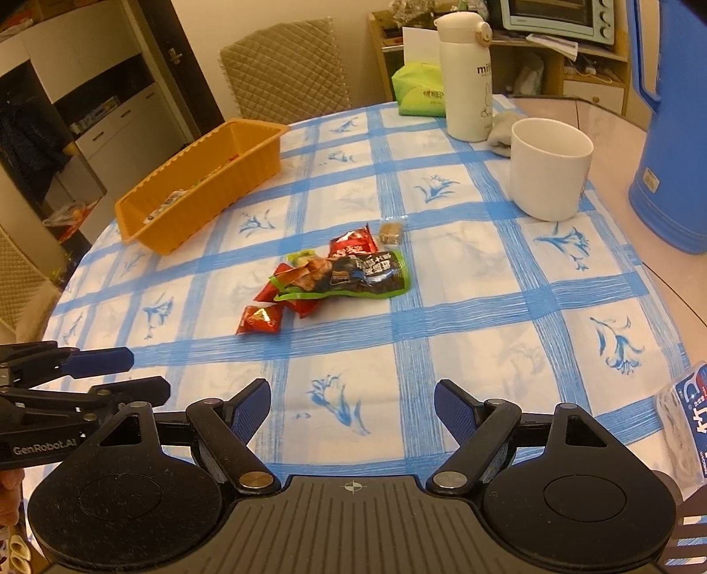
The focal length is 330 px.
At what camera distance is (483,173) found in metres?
0.352

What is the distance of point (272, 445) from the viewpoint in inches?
8.74

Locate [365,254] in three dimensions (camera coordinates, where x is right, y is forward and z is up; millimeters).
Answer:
(11, 289, 45)

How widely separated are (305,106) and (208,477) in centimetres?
126.0

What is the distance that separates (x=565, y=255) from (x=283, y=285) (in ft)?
0.831

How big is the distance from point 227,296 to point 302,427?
0.549ft

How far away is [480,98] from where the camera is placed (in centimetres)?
34.5

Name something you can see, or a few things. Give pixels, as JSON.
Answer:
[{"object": "packet", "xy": [685, 420]}]

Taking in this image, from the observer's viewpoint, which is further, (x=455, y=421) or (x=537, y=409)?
(x=537, y=409)

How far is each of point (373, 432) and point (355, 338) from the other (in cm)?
7.7

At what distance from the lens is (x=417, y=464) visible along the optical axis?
193mm

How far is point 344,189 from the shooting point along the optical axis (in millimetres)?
387

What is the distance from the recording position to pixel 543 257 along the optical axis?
0.262 metres

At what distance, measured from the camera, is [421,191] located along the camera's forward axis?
1.155 ft

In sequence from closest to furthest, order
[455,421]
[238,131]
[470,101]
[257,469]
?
[257,469]
[455,421]
[470,101]
[238,131]

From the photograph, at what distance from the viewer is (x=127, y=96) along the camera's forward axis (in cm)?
194.1

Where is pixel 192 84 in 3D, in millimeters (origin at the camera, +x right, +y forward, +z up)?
(-1523, 2343, 2097)

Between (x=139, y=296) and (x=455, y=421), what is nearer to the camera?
(x=455, y=421)
